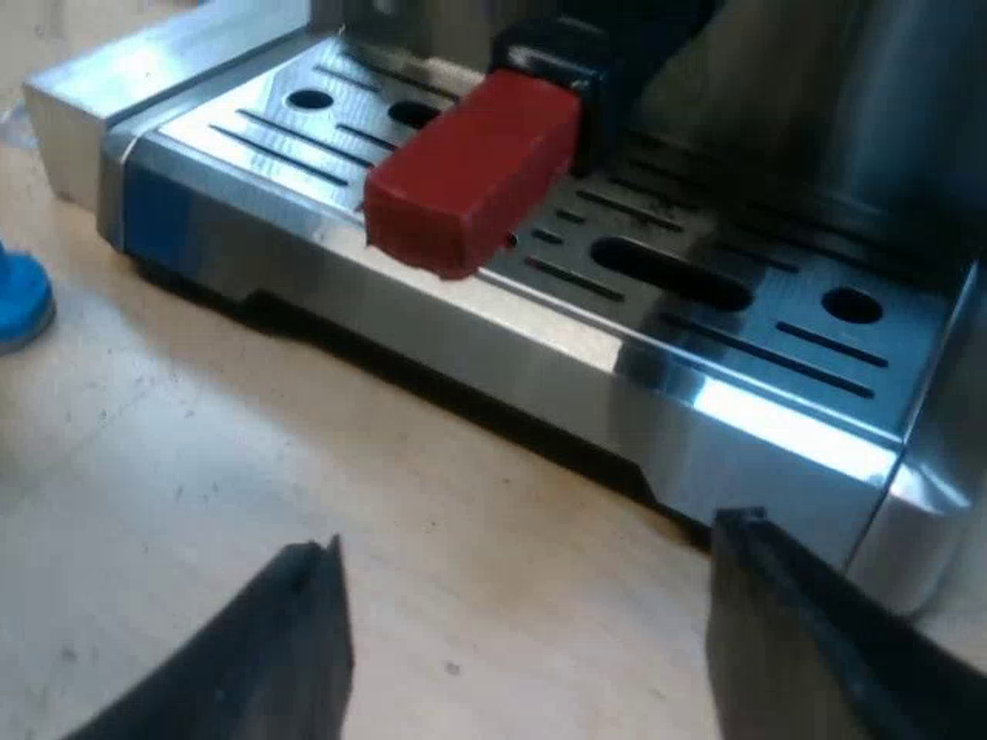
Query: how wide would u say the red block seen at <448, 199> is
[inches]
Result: About 1.0 inches across.
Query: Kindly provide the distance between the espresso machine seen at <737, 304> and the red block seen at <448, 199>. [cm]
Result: Roughly 15.9 centimetres in a straight line.
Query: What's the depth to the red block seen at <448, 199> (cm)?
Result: Maybe 16.9 centimetres.
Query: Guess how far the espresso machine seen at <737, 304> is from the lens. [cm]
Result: The espresso machine seen at <737, 304> sits about 30.4 centimetres away.
